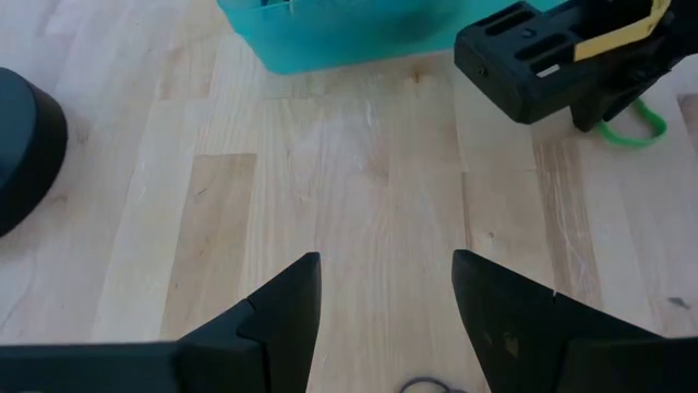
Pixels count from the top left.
gripper pushed 40 centimetres where it points... still short of the translucent teal plastic bin located at x=307, y=34?
[1] No
[2] Yes
[1] No
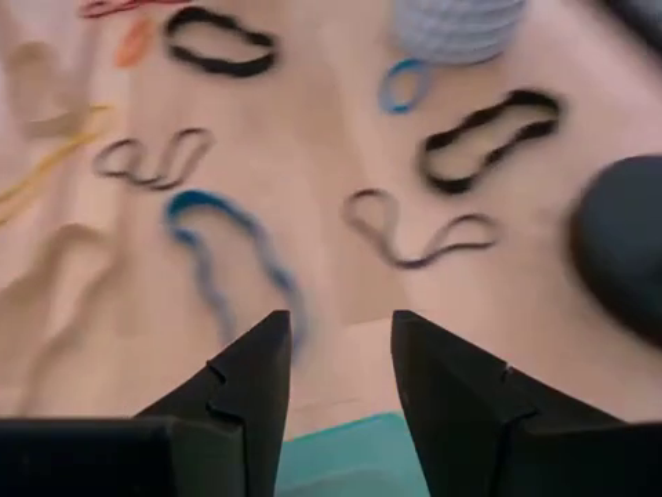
gripper pushed 6 centimetres where it points... still short of the shallow teal tray located at x=353, y=460?
[1] Yes
[2] No
[1] Yes
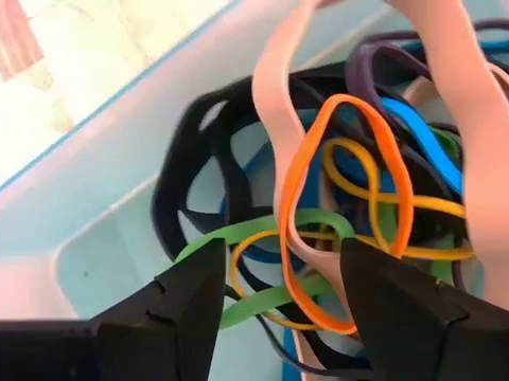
gripper pushed 3.4 centimetres where it points... still short of the translucent teal plastic bin located at x=50, y=252?
[1] No
[2] Yes
[2] Yes
